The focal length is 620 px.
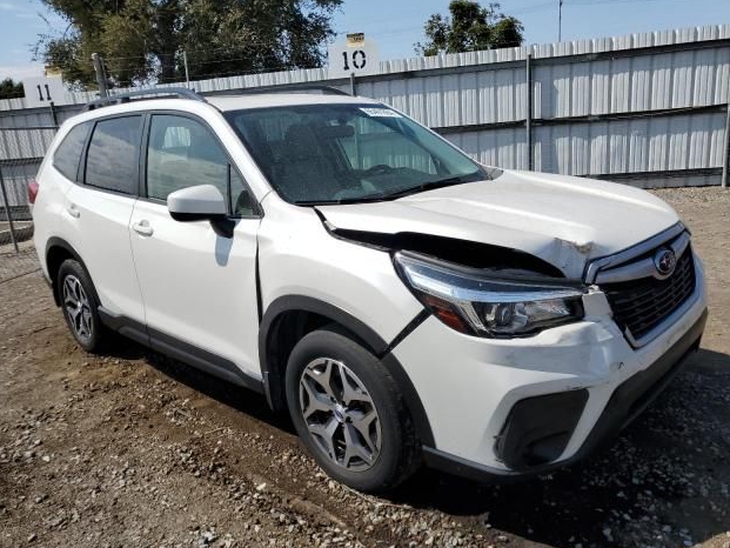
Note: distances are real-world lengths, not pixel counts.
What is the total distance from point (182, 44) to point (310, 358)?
2494cm

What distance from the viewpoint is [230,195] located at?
3105 mm

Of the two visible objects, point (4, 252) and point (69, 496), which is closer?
point (69, 496)

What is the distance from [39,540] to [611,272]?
2.68 meters

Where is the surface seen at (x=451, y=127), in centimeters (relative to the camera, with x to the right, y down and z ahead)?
(157, -264, 1120)

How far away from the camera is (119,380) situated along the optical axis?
4.34 m

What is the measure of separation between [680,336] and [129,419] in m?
3.06

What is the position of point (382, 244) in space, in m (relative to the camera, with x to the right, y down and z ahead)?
(0.07, -0.12, 2.46)

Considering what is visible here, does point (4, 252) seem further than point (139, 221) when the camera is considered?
Yes

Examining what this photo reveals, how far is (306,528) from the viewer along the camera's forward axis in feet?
8.67

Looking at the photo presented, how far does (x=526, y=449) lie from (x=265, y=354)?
1.29 meters

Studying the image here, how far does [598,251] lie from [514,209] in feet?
1.44

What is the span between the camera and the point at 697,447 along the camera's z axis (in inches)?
120

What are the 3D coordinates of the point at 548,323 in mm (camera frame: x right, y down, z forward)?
(655, 179, 2213)

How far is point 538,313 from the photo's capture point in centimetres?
222

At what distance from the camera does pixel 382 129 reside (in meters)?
3.87

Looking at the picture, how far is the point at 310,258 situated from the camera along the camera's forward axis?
2.61m

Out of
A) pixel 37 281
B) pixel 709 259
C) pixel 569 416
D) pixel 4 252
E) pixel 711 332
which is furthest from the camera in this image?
pixel 4 252

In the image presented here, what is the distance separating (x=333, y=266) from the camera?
252 centimetres

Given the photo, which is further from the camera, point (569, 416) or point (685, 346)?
point (685, 346)

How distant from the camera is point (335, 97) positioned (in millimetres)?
3981

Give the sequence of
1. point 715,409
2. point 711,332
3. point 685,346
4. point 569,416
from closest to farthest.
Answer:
1. point 569,416
2. point 685,346
3. point 715,409
4. point 711,332

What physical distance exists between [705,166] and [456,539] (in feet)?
33.4
